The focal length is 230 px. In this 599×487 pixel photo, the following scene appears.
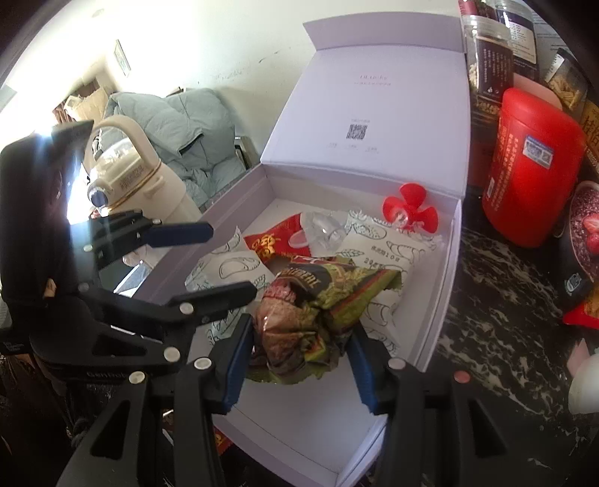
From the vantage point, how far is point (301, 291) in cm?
9.7

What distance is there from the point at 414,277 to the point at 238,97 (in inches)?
31.38

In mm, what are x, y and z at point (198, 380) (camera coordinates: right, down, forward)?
(-34, 41, 65)

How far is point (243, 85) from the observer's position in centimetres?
57.5

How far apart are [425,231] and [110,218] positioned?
10.01 inches

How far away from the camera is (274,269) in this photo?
207mm

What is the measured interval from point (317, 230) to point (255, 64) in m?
0.612

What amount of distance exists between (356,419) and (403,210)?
15.9cm

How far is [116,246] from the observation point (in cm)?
12.3

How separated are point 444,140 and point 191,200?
27.1cm

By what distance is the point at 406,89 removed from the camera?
0.175 metres

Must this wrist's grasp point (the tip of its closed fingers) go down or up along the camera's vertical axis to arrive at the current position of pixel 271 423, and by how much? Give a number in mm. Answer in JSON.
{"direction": "down", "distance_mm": 83}

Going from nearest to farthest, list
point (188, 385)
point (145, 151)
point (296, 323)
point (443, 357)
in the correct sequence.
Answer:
point (188, 385) → point (296, 323) → point (443, 357) → point (145, 151)

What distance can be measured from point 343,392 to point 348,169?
0.618 feet

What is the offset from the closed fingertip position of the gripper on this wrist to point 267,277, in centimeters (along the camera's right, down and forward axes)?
(-2.3, -2.4, 3.7)

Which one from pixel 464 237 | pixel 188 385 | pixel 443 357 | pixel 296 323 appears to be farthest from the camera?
pixel 464 237

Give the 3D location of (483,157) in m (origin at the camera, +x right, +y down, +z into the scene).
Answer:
(0.211, -0.116, 0.178)

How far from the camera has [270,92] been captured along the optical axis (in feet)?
1.781

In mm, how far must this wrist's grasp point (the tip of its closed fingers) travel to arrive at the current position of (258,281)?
46

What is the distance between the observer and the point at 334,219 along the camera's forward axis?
0.719 ft

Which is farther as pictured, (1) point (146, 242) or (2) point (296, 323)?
(1) point (146, 242)

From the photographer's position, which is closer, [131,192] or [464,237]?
[131,192]

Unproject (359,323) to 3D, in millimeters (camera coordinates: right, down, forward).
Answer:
(29, 30, 103)

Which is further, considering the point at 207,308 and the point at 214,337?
the point at 214,337

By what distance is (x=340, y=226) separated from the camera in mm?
207

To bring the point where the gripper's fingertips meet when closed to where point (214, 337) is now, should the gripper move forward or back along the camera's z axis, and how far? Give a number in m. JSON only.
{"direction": "forward", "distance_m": 0.028}

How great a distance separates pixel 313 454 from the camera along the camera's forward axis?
0.116 meters
